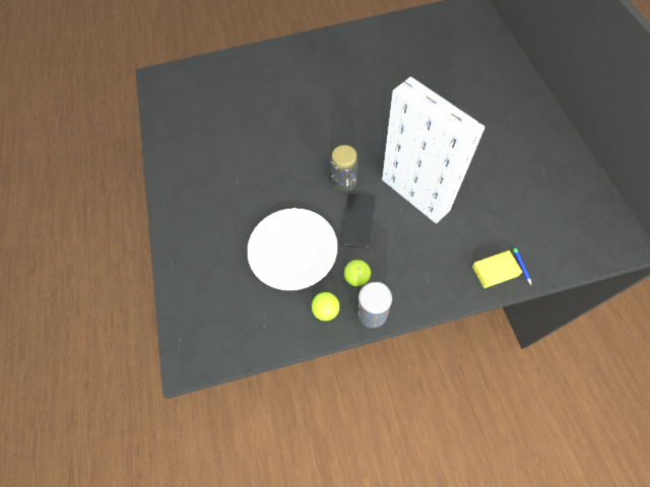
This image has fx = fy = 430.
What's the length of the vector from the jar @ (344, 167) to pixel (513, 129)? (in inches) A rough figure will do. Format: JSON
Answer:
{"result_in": 20}
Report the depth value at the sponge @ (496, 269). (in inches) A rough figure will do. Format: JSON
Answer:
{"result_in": 38}
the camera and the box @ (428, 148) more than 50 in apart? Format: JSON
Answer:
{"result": false}
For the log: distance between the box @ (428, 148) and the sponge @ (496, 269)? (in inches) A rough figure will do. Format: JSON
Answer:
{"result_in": 13}
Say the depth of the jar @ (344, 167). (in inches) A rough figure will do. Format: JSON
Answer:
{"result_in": 40}
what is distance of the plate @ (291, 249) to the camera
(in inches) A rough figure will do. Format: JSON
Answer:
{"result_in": 41}
